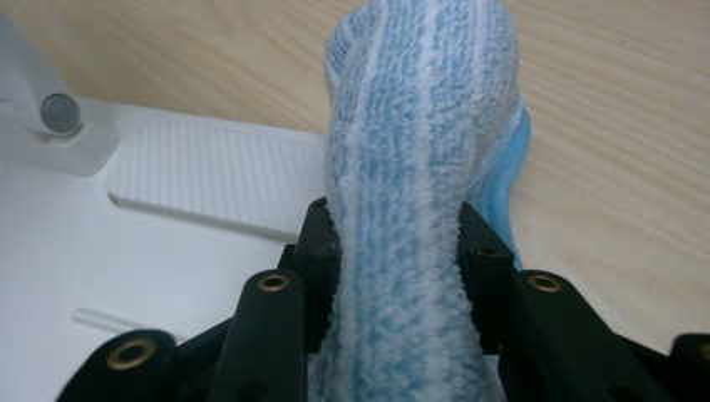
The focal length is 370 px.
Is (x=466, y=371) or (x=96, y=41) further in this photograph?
(x=96, y=41)

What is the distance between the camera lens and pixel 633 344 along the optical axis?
6.4 centimetres

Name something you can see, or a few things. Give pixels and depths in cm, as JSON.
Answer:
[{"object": "round silver stud", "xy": [59, 111], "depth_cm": 12.3}, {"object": "ribbed panel", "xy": [210, 180], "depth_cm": 13.9}]

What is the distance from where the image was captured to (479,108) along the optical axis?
0.084m

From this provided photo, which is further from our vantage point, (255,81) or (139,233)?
(255,81)

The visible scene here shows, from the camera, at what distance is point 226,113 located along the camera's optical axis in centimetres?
17.7

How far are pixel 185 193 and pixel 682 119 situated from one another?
0.211m

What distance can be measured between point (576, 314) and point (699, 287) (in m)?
0.100

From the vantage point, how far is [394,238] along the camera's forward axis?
0.073 meters

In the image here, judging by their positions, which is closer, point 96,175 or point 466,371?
point 466,371

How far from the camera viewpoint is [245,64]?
0.196 metres

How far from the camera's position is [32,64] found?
4.46 inches

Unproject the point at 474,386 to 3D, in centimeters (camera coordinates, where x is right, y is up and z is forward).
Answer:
(2.1, -3.2, 6.2)

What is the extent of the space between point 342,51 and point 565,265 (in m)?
0.105

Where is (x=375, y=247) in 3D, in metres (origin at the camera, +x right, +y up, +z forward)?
(0.004, -0.009, 0.073)

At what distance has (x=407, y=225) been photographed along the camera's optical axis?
7.4 cm

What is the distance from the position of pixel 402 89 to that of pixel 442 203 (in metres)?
0.027

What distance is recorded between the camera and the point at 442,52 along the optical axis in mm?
83
